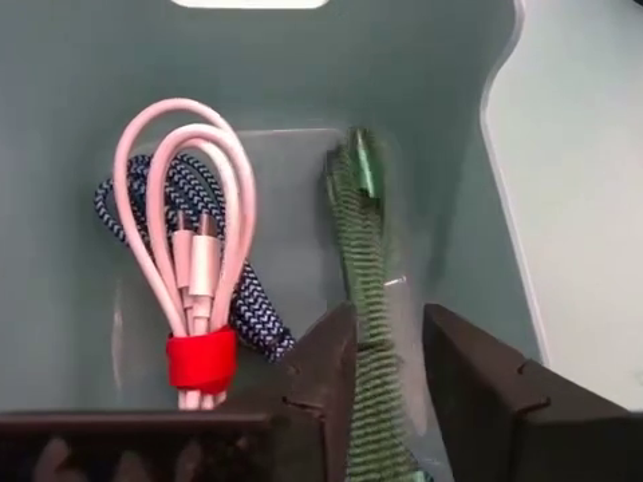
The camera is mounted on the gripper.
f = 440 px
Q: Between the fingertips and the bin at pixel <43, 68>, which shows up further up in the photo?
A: The bin at pixel <43, 68>.
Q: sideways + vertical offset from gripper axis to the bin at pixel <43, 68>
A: 9.8 centimetres left and 6.1 centimetres up.
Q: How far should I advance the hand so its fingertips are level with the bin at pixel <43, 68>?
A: About 3.5 centimetres.
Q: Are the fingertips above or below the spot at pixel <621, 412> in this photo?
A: Above.
